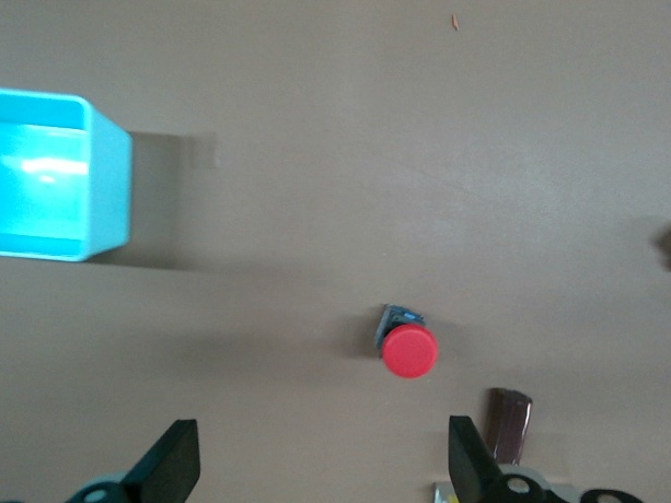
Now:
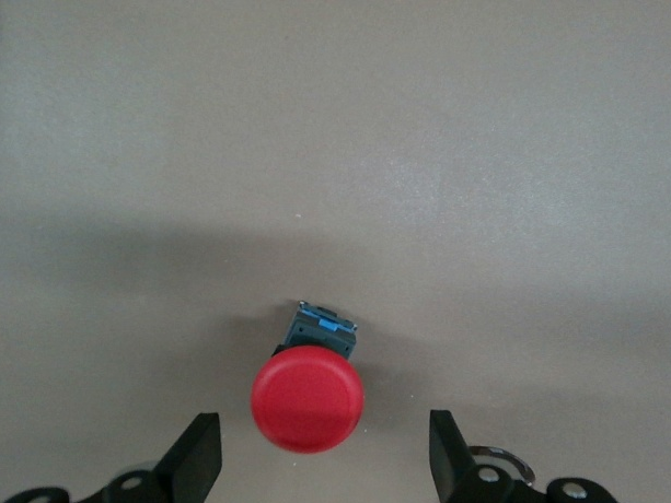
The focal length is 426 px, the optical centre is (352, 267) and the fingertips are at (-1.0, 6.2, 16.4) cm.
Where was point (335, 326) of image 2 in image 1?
[412, 316]
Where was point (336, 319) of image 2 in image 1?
[411, 313]
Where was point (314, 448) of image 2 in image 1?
[415, 376]
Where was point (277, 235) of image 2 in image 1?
[372, 266]
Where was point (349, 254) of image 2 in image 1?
[415, 274]
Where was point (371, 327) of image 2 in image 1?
[431, 316]
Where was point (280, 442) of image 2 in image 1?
[397, 373]
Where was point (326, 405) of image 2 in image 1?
[420, 354]
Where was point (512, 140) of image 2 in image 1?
[506, 203]
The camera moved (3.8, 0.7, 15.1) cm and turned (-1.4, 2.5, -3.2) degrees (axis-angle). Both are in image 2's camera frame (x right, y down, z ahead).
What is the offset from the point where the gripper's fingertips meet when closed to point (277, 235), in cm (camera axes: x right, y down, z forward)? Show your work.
Match in image 1: (372, 266)
Lens distortion: small
Without the rotation = (372, 266) rotated by (1.4, -2.5, 3.2) degrees = (354, 256)
Shift in x = 354 - 277 = 77 px
Pixels from centre = 354 - 352 = 2 px
Depth = (focal length * move right - pixels from centre * move ahead) / shift = (426 * 3.8 - 2 * 15.1) / 77 = (1618.8 - 30.2) / 77 = 1588.6 / 77 = 20.6 cm
Right of the camera = (x - centre x) * depth / focal length = (277 - 352) * 20.6 / 426 = -3.6 cm
Down from the camera = (y - centre y) * depth / focal length = (235 - 267) * 20.6 / 426 = -1.5 cm
From the fingertips = (right, down, depth) - fingertips = (-3.6, -1.5, 20.6) - (-1.0, 6.2, 16.4) = (-2.6, -7.7, 4.2) cm
Would the fingertips close on that exact spot? no
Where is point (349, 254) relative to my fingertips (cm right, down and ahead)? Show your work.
Match in image 1: (415, 274)
Lens distortion: small
Without the rotation = (415, 274) rotated by (1.4, -2.5, 3.2) degrees = (396, 267)
Shift in x = 396 - 349 = 47 px
Pixels from centre = 396 - 352 = 44 px
Depth = (focal length * move right - pixels from centre * move ahead) / shift = (426 * 3.8 - 44 * 15.1) / 47 = (1618.8 - 664.4) / 47 = 954.4 / 47 = 20.3 cm
Right of the camera = (x - centre x) * depth / focal length = (349 - 352) * 20.3 / 426 = -0.1 cm
Down from the camera = (y - centre y) * depth / focal length = (254 - 267) * 20.3 / 426 = -0.6 cm
From the fingertips = (right, down, depth) - fingertips = (-0.1, -0.6, 20.3) - (-1.0, 6.2, 16.4) = (0.9, -6.8, 3.9) cm
Would the fingertips close on that exact spot? no
